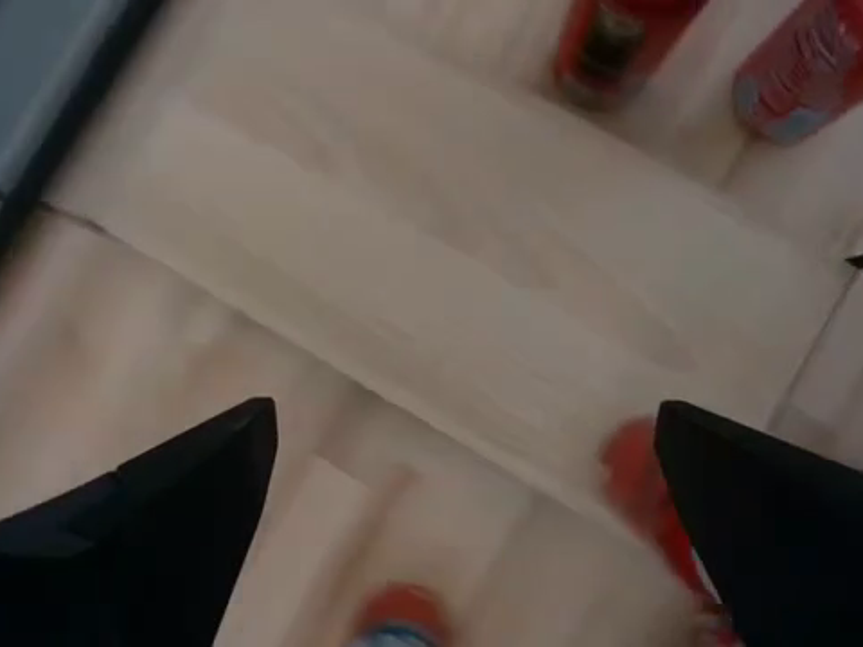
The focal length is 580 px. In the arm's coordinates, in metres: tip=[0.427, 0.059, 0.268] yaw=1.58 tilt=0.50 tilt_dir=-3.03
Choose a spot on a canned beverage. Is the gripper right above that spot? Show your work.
Canned beverage: at (844, 45)
Where the gripper would land: (461, 420)
Gap right in the image ≈ 0.185 m
Gap up in the image ≈ 0.177 m
Image right, in the arm's axes = (cos(yaw), sin(yaw)) = (cos(1.58), sin(1.58)) = (-0.009, 1.000)
Image up, in the arm's axes = (-sin(yaw), cos(yaw)) = (-1.000, -0.009)
Move = gap right × image right + gap up × image up = 0.185 × (-0.009, 1.000) + 0.177 × (-1.000, -0.009) = (-0.179, 0.183) m
Target = tip + move = (0.427, 0.059) + (-0.179, 0.183) = (0.248, 0.242) m
Length of the move = √((-0.179)² + 0.183²) = 0.256 m
Lined up (within 0.02 m)? 0.256 ≥ 0.02, so no
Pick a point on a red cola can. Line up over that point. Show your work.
Red cola can: at (621, 33)
Where the gripper would land: (461, 420)
Gap right in the image ≈ 0.082 m
Gap up in the image ≈ 0.192 m
Image right, in the arm's axes = (cos(yaw), sin(yaw)) = (cos(1.58), sin(1.58)) = (-0.009, 1.000)
Image up, in the arm's axes = (-sin(yaw), cos(yaw)) = (-1.000, -0.009)
Move = gap right × image right + gap up × image up = 0.082 × (-0.009, 1.000) + 0.192 × (-1.000, -0.009) = (-0.193, 0.080) m
Target = tip + move = (0.427, 0.059) + (-0.193, 0.080) = (0.234, 0.139) m
Length of the move = √((-0.193)² + 0.080²) = 0.209 m
Already lined up (within 0.02 m)? 0.209 ≥ 0.02, so no
